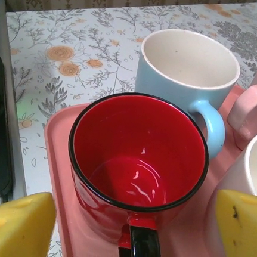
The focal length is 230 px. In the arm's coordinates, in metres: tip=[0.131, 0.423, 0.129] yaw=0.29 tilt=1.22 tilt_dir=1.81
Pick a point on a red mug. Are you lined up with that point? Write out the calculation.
Red mug: at (140, 149)
Spot straight below the gripper: (127, 230)
Offset right in the image ~ 0.015 m
Offset up in the image ~ 0.080 m
Image right, in the arm's axes = (cos(yaw), sin(yaw)) = (cos(0.29), sin(0.29)) = (0.958, 0.286)
Image up, in the arm's axes = (-sin(yaw), cos(yaw)) = (-0.286, 0.958)
Move = offset right * image right + offset up * image up = 0.015 * (0.958, 0.286) + 0.080 * (-0.286, 0.958) = (-0.009, 0.081) m
Goal = tip + move = (0.131, 0.423) + (-0.009, 0.081) = (0.122, 0.504) m
Length of the move = sqrt((-0.009)**2 + 0.081**2) = 0.081 m
Lined up (within 0.02 m)? 0.081 >= 0.02, so no
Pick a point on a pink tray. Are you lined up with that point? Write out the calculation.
Pink tray: at (58, 145)
Spot straight below the gripper: (127, 230)
Offset right in the image ~ -0.062 m
Offset up in the image ~ 0.101 m
Image right, in the arm's axes = (cos(yaw), sin(yaw)) = (cos(0.29), sin(0.29)) = (0.958, 0.286)
Image up, in the arm's axes = (-sin(yaw), cos(yaw)) = (-0.286, 0.958)
Move = offset right * image right + offset up * image up = -0.062 * (0.958, 0.286) + 0.101 * (-0.286, 0.958) = (-0.088, 0.079) m
Goal = tip + move = (0.131, 0.423) + (-0.088, 0.079) = (0.043, 0.502) m
Length of the move = sqrt((-0.088)**2 + 0.079**2) = 0.118 m
Lined up (within 0.02 m)? 0.118 >= 0.02, so no
